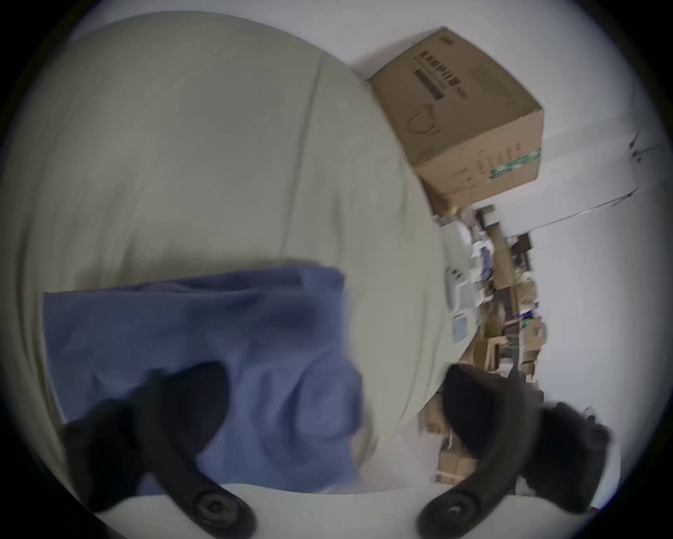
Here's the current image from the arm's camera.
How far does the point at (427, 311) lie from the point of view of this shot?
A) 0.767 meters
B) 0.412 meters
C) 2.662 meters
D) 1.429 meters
B) 0.412 meters
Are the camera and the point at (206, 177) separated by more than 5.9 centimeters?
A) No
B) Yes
B) Yes
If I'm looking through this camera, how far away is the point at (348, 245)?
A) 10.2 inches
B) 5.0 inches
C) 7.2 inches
A) 10.2 inches
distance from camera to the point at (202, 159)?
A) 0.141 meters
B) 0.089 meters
A) 0.141 meters
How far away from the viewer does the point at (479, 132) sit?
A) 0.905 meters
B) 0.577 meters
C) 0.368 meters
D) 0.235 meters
C) 0.368 meters
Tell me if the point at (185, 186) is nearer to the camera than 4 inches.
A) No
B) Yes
A) No
